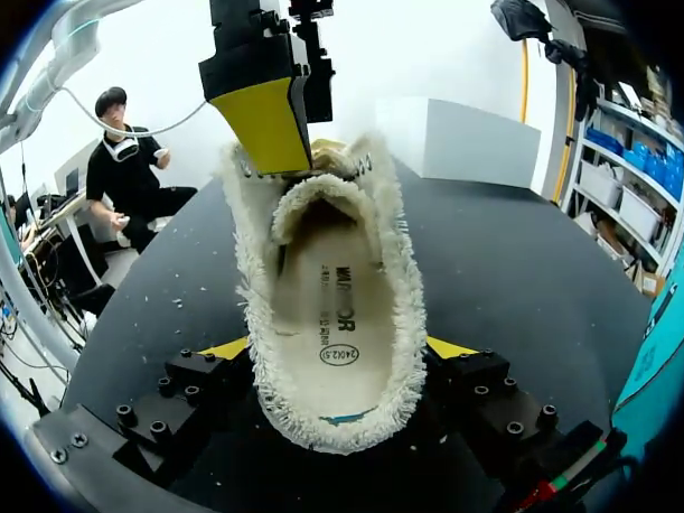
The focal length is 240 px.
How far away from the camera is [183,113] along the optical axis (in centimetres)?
110.3

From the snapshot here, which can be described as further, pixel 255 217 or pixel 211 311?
pixel 211 311

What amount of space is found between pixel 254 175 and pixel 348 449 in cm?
13.4

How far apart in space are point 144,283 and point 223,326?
113 mm

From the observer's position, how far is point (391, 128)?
50.6 centimetres

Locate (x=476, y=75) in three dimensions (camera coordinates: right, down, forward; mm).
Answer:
(942, -1263, 1084)

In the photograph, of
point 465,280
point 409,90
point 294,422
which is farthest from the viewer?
point 409,90

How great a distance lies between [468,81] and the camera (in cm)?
112.1

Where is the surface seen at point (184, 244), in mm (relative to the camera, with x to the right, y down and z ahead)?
(-171, -13, 216)

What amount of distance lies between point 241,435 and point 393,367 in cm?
8.0

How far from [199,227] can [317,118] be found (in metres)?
0.193

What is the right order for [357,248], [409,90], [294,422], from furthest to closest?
[409,90] > [357,248] > [294,422]

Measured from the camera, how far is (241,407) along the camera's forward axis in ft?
0.305

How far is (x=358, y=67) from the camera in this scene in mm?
1110

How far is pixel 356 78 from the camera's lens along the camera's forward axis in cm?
115.4

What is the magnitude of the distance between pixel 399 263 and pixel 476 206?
0.862ft

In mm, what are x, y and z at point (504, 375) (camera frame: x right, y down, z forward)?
(59, 43, 62)

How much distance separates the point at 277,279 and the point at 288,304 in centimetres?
1.6

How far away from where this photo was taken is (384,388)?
3.39 inches

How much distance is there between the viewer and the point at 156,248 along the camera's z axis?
0.700 ft

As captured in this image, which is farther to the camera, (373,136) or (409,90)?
(409,90)

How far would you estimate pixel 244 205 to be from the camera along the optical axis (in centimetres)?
9.9
